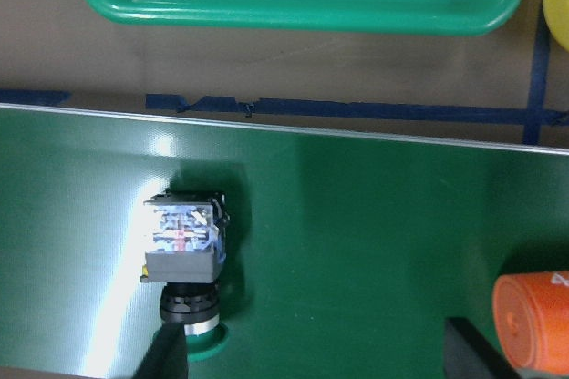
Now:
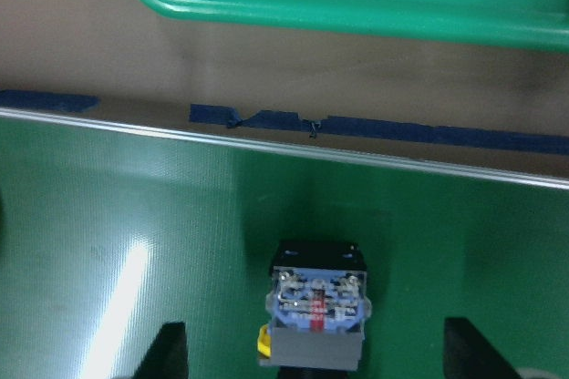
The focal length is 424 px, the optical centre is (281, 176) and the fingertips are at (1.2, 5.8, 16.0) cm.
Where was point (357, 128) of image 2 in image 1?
[284, 108]
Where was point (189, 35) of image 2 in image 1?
[140, 36]
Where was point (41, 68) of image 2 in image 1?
[21, 70]
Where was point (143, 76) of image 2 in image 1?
[105, 72]
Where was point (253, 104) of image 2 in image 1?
[197, 91]
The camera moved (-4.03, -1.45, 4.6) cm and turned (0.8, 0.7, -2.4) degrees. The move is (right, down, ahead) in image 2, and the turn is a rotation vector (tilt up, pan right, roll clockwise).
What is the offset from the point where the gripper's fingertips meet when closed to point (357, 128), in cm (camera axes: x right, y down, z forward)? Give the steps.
Same point in image 1: (284, 108)
Lens distortion: small
Without the rotation = (284, 108) rotated by (-0.8, -0.7, 2.4) degrees = (282, 114)
Parallax in x = 282 - 357 = -75 px
Pixels from centre = 282 - 281 = 1 px
Depth = (focal length * move right - pixels from centre * move ahead) / parallax = (424 * (-4.03) - 1 * 4.6) / (-75) = (-1708.72 - 4.6) / (-75) = -1713.32 / (-75) = 22.8 cm
Right of the camera = (x - centre x) * depth / focal length = (357 - 281) * 22.8 / 424 = 4.1 cm
Down from the camera = (y - centre y) * depth / focal length = (128 - 176) * 22.8 / 424 = -2.6 cm
Offset = (right, down, depth) - fingertips = (4.1, -2.6, 22.8) - (1.2, 5.8, 16.0) = (2.9, -8.4, 6.8) cm
Between the fingers? no
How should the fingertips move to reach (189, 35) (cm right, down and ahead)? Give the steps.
Same point in image 1: (140, 36)
Lens distortion: small
Without the rotation = (140, 36) rotated by (-0.8, -0.7, 2.4) degrees = (141, 36)
Parallax in x = 141 - 189 = -48 px
Pixels from centre = 141 - 281 = -140 px
Depth = (focal length * move right - pixels from centre * move ahead) / parallax = (424 * (-4.03) - (-140) * 4.6) / (-48) = (-1708.72 - (-644)) / (-48) = -1064.72 / (-48) = 22.2 cm
Right of the camera = (x - centre x) * depth / focal length = (189 - 281) * 22.2 / 424 = -4.8 cm
Down from the camera = (y - centre y) * depth / focal length = (35 - 176) * 22.2 / 424 = -7.4 cm
Offset = (right, down, depth) - fingertips = (-4.8, -7.4, 22.2) - (1.2, 5.8, 16.0) = (-6.0, -13.2, 6.2) cm
Between the fingers? no
